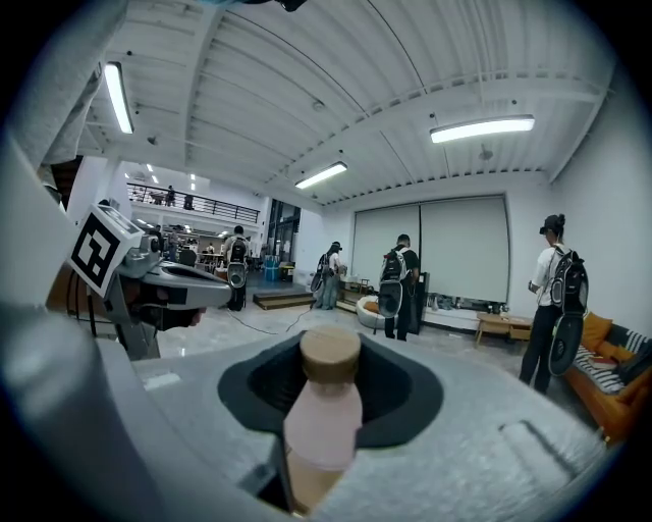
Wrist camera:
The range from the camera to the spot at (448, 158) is 195 centimeters.
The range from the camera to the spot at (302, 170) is 290 centimeters.
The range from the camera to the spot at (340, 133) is 184 centimeters.
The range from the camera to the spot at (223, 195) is 658 centimeters.
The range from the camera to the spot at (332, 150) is 217 centimeters.
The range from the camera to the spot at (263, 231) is 689 centimeters.
